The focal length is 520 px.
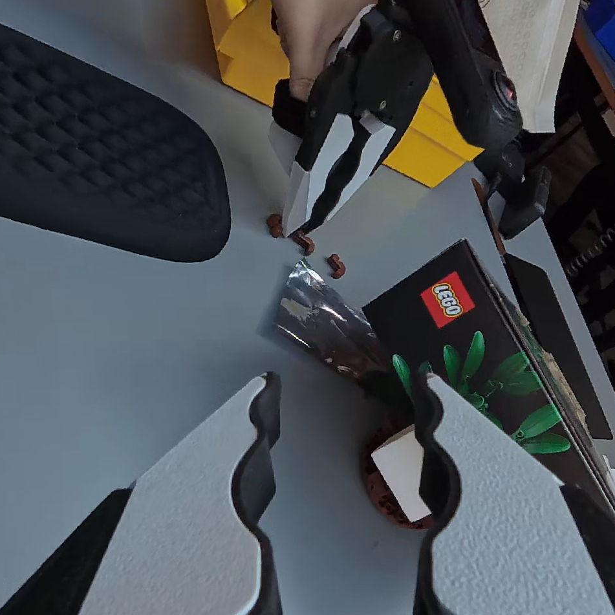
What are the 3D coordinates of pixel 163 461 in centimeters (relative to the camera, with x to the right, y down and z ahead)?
(-2.7, 3.0, 9.8)

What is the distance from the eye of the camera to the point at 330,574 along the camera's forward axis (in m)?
0.281

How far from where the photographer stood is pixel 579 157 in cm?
416.9

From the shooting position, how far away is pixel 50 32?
40.5cm

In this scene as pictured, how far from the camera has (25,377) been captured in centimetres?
25.9

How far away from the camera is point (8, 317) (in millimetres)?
272

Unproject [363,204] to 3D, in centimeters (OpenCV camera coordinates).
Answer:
(5.8, -9.0, 52.9)

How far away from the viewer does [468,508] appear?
0.081m

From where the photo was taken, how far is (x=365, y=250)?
48.9 cm

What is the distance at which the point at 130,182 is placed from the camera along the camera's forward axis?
344mm

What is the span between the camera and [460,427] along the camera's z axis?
0.104 metres
